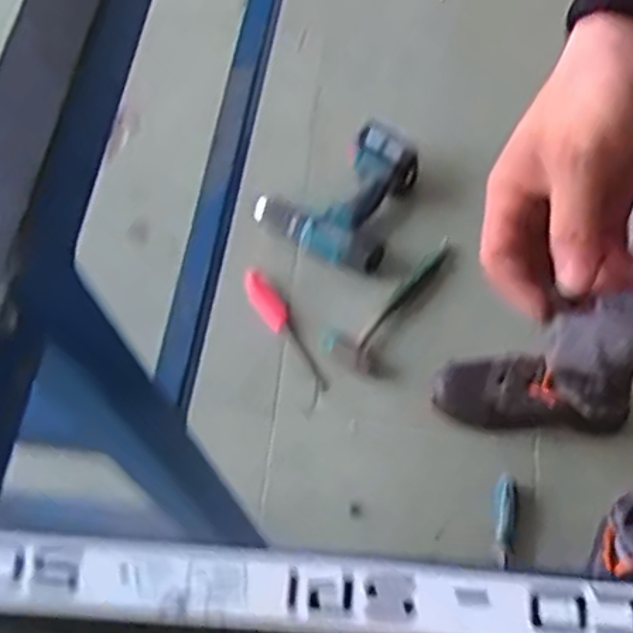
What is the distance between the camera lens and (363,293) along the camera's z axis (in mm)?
1329

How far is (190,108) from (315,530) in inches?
34.60

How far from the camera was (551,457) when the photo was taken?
117.7 centimetres

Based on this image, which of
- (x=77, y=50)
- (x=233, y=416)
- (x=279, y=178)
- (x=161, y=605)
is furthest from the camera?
(x=279, y=178)

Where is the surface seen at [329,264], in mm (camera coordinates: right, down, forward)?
(23, -80, 1362)

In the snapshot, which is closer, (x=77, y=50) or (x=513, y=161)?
(x=513, y=161)

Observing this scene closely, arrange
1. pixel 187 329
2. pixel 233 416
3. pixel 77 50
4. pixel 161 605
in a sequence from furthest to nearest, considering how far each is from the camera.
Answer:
pixel 233 416, pixel 187 329, pixel 77 50, pixel 161 605

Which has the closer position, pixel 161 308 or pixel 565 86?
pixel 565 86

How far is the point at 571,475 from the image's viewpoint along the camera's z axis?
1157 millimetres

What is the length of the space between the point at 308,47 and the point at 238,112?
33.33 inches

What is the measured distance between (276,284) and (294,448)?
293mm

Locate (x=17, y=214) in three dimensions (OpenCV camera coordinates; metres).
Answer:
(-0.152, -0.050, 0.424)

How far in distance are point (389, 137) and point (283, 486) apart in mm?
633

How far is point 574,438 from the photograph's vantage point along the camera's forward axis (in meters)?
1.187

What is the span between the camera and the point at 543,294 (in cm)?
39.7

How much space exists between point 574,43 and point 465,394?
847 mm

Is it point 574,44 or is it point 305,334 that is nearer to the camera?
point 574,44

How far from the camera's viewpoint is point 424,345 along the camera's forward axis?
129.8 centimetres

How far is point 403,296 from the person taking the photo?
133.5 centimetres

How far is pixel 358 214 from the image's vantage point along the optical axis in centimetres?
137.8

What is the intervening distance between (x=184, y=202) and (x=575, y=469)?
872 mm

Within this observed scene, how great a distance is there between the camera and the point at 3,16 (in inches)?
39.97

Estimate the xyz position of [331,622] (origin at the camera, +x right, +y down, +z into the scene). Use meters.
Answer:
(0.005, 0.098, 0.245)
